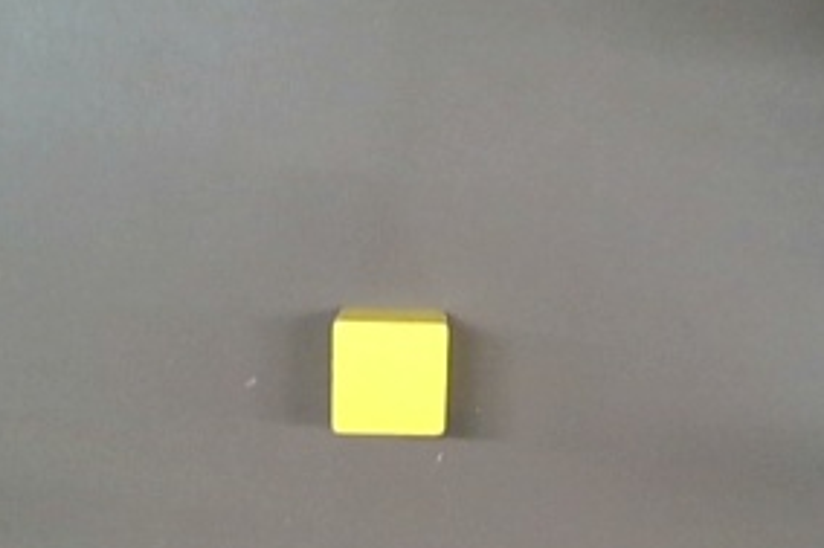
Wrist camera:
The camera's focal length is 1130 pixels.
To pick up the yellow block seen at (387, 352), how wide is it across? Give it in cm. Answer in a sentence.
In reality, the yellow block seen at (387, 352) is 5.0 centimeters wide.

